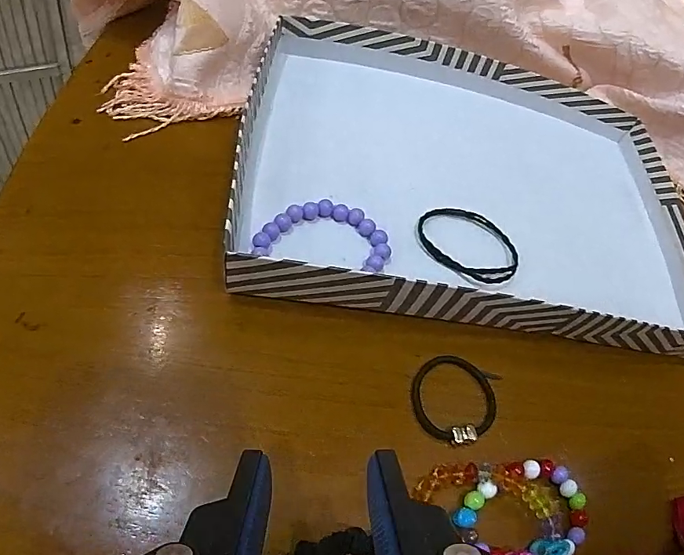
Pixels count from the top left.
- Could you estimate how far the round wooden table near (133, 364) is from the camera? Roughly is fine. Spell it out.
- Two hundred eleven millimetres.
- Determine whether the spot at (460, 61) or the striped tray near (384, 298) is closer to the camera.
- The striped tray near (384, 298).
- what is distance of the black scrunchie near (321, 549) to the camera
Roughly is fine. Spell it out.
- One hundred sixty-eight millimetres.
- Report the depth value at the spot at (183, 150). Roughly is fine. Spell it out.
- Two hundred ninety-two millimetres.
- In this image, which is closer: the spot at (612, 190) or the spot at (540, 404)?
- The spot at (540, 404).
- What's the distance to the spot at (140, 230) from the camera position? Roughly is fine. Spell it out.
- Two hundred fifty-two millimetres.
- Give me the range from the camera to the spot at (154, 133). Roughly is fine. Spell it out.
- Two hundred ninety-seven millimetres.
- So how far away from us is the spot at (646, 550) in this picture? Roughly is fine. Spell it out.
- Two hundred two millimetres.
